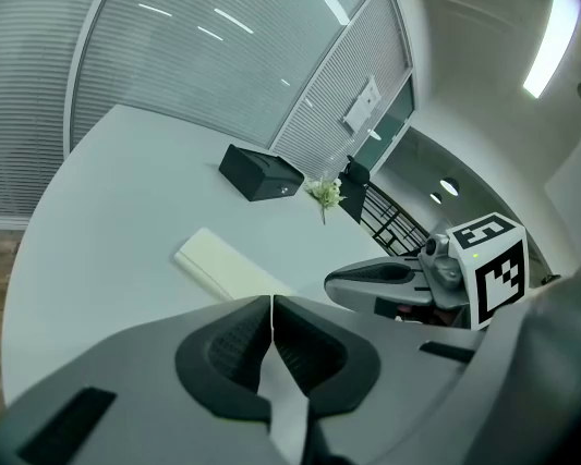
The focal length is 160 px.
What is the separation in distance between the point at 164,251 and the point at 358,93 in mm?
1797

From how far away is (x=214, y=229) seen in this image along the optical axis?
258 mm

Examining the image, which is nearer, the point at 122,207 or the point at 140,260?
the point at 140,260

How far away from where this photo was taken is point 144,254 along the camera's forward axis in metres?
0.157

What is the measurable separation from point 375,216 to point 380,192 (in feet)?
1.607

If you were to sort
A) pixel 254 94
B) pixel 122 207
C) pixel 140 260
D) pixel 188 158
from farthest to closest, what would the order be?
pixel 254 94
pixel 188 158
pixel 122 207
pixel 140 260

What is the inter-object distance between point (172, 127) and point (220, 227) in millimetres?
532

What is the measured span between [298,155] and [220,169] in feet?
3.426

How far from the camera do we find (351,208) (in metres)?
1.259

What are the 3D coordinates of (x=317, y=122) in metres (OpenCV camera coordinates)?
(0.236, -0.878, 1.161)

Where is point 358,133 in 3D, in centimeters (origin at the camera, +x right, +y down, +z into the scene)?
(78.7, -110.1, 162.6)

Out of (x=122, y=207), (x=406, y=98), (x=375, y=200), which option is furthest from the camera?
(x=375, y=200)

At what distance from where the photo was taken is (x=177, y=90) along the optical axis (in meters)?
0.481

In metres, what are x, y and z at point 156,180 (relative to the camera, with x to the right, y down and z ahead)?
(-0.254, -0.096, 0.246)

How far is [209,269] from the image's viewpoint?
7.24 inches

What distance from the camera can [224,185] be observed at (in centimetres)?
37.3

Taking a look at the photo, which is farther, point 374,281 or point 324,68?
point 324,68

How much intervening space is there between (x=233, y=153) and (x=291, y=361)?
427 millimetres

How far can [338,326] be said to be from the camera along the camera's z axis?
0.223 ft

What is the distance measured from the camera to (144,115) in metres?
0.401

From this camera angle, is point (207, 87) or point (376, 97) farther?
point (376, 97)

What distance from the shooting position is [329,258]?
41.0 centimetres

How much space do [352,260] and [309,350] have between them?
434 mm
